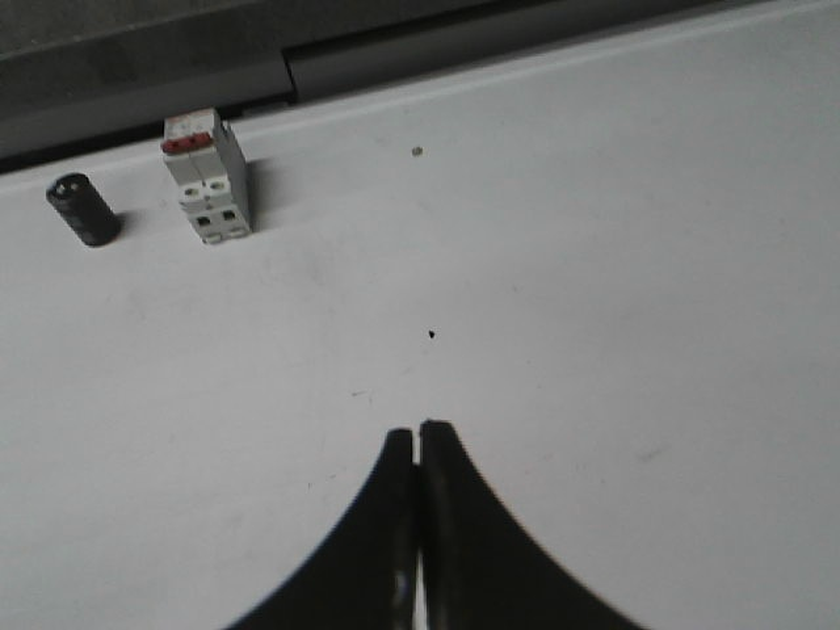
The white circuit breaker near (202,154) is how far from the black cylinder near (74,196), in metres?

~0.095 metres

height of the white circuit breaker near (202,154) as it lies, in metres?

~0.074 metres

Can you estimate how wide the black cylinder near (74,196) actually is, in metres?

~0.028 metres

